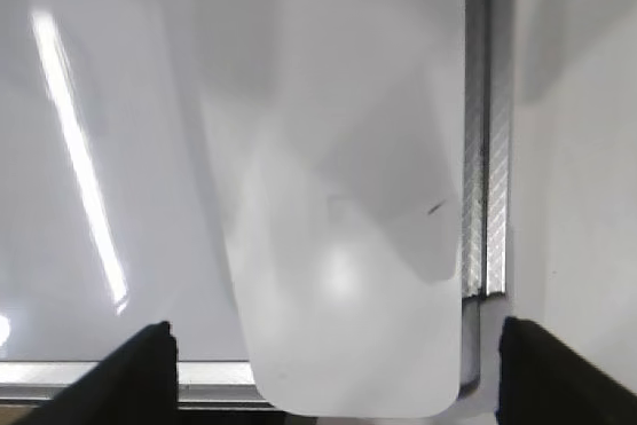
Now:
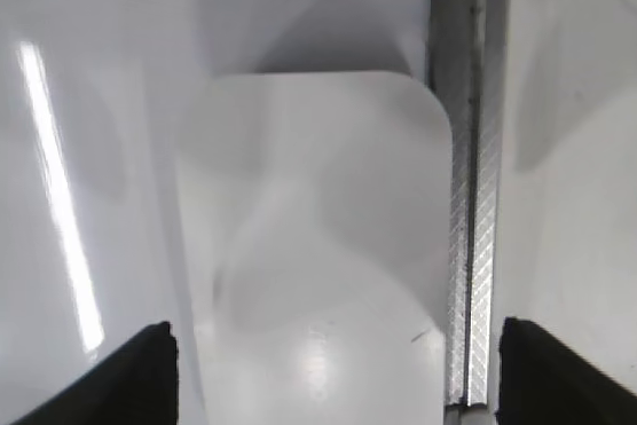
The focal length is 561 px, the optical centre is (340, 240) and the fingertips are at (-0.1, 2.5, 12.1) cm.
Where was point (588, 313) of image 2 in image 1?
[605, 200]
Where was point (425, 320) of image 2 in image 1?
[443, 190]
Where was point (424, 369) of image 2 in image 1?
[442, 242]
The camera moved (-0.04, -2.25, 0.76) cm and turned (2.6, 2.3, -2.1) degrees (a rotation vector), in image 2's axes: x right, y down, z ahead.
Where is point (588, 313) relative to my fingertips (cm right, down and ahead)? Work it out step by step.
In image 1: (605, 200)
Lens distortion: small
Corrected for the turn = (605, 200) rotated by (-2.6, -2.3, 2.1) degrees = (578, 235)
Shift in y = 235 − 313 = -78 px
Pixels from centre = 235 − 240 = -5 px
Depth = (focal length × move down − pixels from centre × move ahead) ÷ shift = (561 × (-2.25) − (-5) × 0.76) ÷ (-78) = (-1262.25 − (-3.8)) ÷ (-78) = -1258.45 ÷ (-78) = 16.1 cm
Right of the camera = (x − centre x) × depth ÷ focal length = (588 − 340) × 16.1 ÷ 561 = 7.1 cm
Down from the camera = (y − centre y) × depth ÷ focal length = (313 − 240) × 16.1 ÷ 561 = 2.1 cm
Offset = (right, down, depth) − fingertips = (7.1, 2.1, 16.1) − (-0.1, 2.5, 12.1) = (7.2, -0.4, 4.0) cm
Between the fingers? no
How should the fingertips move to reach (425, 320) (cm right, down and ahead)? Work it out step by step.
In image 1: (443, 190)
Lens distortion: small
Corrected for the turn = (443, 190) rotated by (-2.6, -2.3, 2.1) degrees = (421, 219)
Shift in y = 219 − 320 = -101 px
Pixels from centre = 219 − 240 = -21 px
Depth = (focal length × move down − pixels from centre × move ahead) ÷ shift = (561 × (-2.25) − (-21) × 0.76) ÷ (-101) = (-1262.25 − (-15.96)) ÷ (-101) = -1246.29 ÷ (-101) = 12.3 cm
Right of the camera = (x − centre x) × depth ÷ focal length = (425 − 340) × 12.3 ÷ 561 = 1.9 cm
Down from the camera = (y − centre y) × depth ÷ focal length = (320 − 240) × 12.3 ÷ 561 = 1.8 cm
Offset = (right, down, depth) − fingertips = (1.9, 1.8, 12.3) − (-0.1, 2.5, 12.1) = (2.0, -0.7, 0.2) cm
Between the fingers? yes
